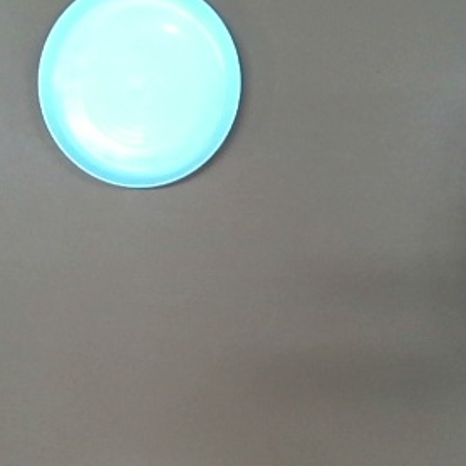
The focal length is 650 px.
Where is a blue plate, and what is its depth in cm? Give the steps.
Pixel: (138, 61)
Edge pixels: (67, 9), (212, 154)
Span in the image = √((212 - 67)² + (154 - 9)²) = 205 px
True span ≈ 18.4 cm
Depth = focal length × true span / span in the image = 650 × 18.4 / 205 = 58.3 cm
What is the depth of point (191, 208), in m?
0.624
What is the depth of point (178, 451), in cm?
66.4
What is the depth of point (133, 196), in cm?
62.4
